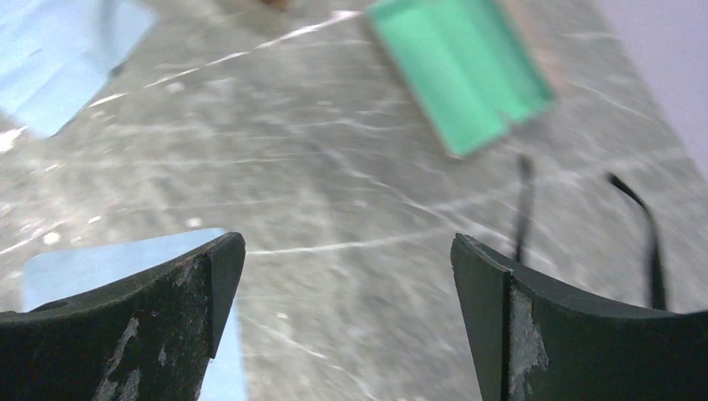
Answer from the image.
Q1. How far apart are the fingertips and the light-blue cloth at (67, 271)? [inches] Answer in JSON.
A1. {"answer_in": 9.0}

